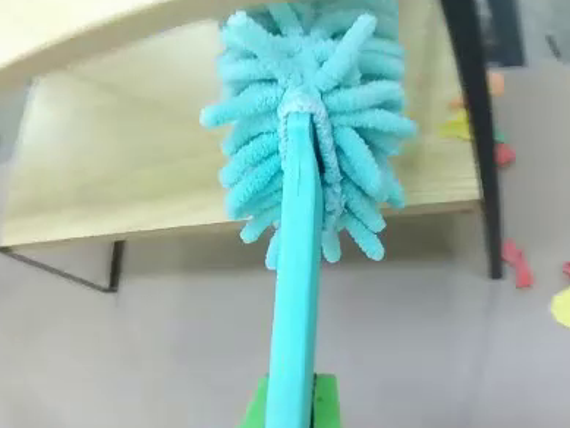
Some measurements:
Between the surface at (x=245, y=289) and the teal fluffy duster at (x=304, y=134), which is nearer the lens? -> For the teal fluffy duster at (x=304, y=134) versus the surface at (x=245, y=289), closer to the camera is the teal fluffy duster at (x=304, y=134).
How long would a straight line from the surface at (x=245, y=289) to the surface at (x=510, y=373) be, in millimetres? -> The actual distance between the surface at (x=245, y=289) and the surface at (x=510, y=373) is close to 258 mm.
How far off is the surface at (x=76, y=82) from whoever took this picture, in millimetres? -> As far as I can tell, the surface at (x=76, y=82) is 483 mm from the camera.
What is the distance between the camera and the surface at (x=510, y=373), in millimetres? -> As far as I can tell, the surface at (x=510, y=373) is 373 mm from the camera.
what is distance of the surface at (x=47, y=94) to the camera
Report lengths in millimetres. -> The depth at the surface at (x=47, y=94) is 503 mm.
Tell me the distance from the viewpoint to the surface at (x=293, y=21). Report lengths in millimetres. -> Measured from the camera, the surface at (x=293, y=21) is 156 mm away.
